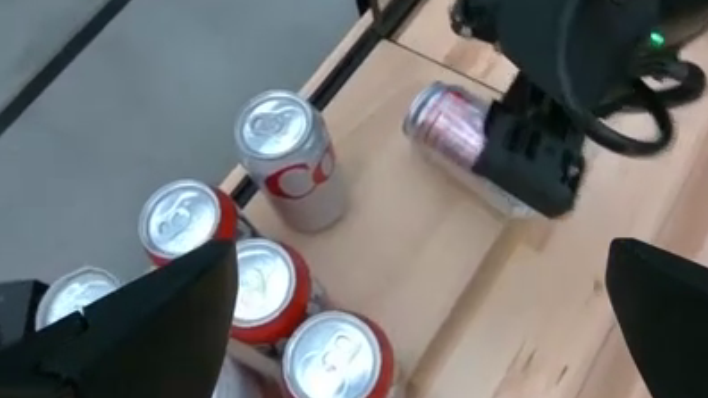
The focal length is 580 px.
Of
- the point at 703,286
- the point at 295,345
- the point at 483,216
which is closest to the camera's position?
the point at 703,286

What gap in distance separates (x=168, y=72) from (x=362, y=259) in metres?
1.441

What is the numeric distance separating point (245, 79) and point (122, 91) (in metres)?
0.385

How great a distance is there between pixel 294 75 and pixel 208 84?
0.849 ft

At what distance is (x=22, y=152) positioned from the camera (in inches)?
67.07

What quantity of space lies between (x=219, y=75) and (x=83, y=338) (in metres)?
1.713

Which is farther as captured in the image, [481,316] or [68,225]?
[68,225]

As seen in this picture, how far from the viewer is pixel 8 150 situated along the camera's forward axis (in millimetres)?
1715

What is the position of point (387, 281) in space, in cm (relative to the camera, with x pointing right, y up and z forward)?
(2.7, -6.6, 47.3)

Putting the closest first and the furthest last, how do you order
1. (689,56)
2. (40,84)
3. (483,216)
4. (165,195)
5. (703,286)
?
(703,286) < (165,195) < (483,216) < (689,56) < (40,84)

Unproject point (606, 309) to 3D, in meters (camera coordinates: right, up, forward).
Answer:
(0.209, -0.091, 0.477)

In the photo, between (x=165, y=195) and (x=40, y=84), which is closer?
(x=165, y=195)

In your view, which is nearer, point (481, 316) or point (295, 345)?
point (295, 345)

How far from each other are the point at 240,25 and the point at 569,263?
1498 mm

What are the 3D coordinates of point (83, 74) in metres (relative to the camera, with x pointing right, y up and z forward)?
(-0.840, 0.389, 1.792)

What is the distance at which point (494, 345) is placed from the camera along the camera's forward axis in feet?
1.572

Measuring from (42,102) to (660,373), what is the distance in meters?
1.981

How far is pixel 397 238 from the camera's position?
486mm

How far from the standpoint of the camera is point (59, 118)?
1.735m

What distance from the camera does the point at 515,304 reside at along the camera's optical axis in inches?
19.28

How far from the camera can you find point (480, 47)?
597 mm

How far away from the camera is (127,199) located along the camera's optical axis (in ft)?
5.177

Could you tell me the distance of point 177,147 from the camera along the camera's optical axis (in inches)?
63.80
